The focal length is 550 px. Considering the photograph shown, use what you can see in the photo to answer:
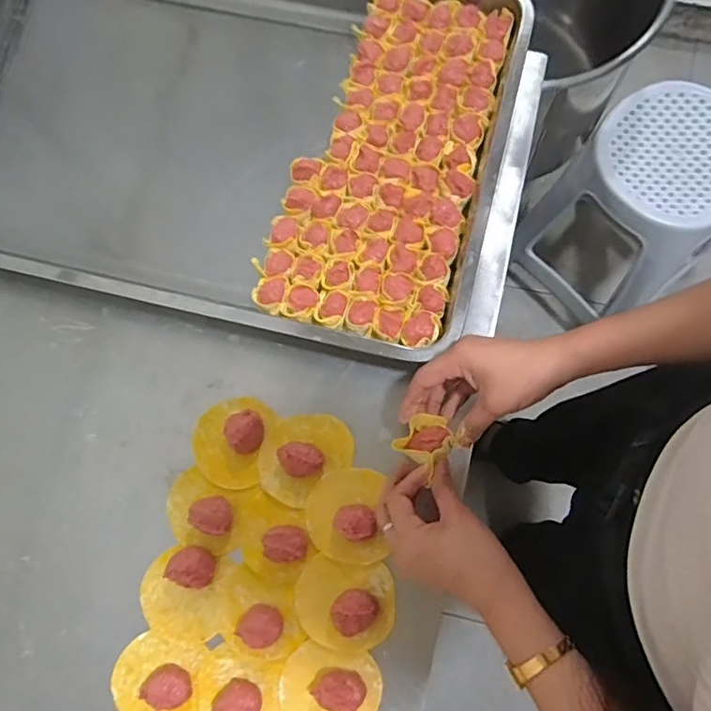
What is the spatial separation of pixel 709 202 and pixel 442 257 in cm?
65.7

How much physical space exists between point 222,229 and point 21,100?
278mm

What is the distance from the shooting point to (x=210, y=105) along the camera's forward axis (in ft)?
2.033

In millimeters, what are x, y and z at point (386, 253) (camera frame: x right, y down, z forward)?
(31, -91, 507)

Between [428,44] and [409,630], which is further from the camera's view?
[428,44]

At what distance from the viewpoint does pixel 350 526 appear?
45.1cm

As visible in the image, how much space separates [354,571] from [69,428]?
0.297m

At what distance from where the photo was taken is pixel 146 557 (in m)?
0.492

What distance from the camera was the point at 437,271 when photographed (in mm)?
494

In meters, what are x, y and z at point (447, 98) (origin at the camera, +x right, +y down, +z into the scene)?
(0.092, -0.246, 0.543)

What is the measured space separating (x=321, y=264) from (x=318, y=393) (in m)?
0.119

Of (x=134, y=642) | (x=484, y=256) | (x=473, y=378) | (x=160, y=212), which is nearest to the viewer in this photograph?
(x=473, y=378)

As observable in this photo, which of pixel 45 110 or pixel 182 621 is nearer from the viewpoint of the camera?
pixel 182 621

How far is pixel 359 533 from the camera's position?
0.450 m

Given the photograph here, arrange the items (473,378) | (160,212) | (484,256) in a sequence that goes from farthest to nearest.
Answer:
(160,212) > (484,256) > (473,378)

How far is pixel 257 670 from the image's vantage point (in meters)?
0.449

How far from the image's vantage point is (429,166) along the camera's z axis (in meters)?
0.528

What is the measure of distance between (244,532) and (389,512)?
14.1cm

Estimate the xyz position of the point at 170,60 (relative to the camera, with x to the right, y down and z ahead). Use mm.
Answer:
(-198, -318, 633)

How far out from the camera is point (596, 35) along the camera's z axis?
1.132 m

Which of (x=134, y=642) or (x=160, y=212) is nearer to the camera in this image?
(x=134, y=642)

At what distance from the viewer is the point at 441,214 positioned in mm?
504

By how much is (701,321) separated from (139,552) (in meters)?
0.489
